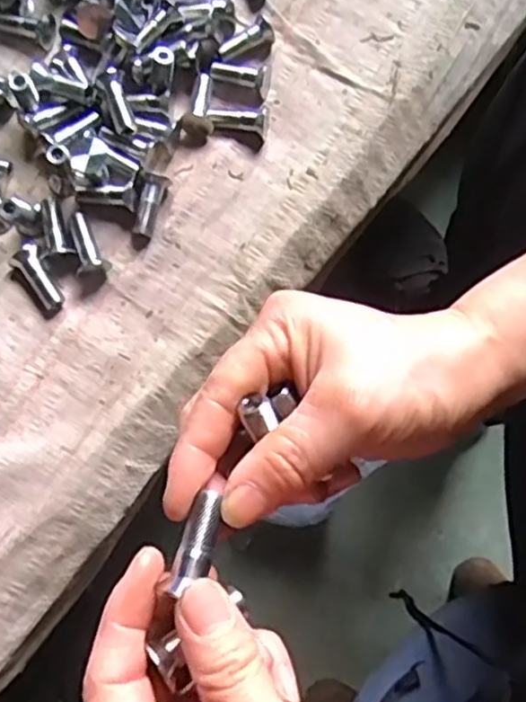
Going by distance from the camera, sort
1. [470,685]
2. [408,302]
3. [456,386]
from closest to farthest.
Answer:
[456,386], [470,685], [408,302]

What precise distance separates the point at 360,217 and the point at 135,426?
7.50 inches

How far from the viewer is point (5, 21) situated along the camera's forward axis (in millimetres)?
407

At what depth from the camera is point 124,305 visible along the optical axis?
0.393 m

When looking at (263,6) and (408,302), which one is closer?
(263,6)

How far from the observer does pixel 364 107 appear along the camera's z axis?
42.3cm

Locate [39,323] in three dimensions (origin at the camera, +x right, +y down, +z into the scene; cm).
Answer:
(-12.2, -1.5, 38.5)

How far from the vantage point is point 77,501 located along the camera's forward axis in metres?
0.368

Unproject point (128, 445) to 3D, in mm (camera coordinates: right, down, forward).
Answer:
(-72, 50, 378)

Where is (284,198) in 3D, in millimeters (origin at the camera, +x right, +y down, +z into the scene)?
(13, -89, 407)

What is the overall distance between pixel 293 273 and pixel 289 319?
0.179m

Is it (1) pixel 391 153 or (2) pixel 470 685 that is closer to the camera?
(1) pixel 391 153

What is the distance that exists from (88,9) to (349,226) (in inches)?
7.87

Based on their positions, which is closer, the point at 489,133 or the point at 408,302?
the point at 489,133

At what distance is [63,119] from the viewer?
15.64 inches

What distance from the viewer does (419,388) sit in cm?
23.3

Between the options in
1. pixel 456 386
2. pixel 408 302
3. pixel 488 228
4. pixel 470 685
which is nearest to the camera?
pixel 456 386

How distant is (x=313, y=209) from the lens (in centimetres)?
41.2

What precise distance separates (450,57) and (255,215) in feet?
0.554

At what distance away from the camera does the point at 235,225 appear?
401 millimetres

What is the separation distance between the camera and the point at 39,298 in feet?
1.261

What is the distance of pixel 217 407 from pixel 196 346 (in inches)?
5.92

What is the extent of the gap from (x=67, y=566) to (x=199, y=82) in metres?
0.281
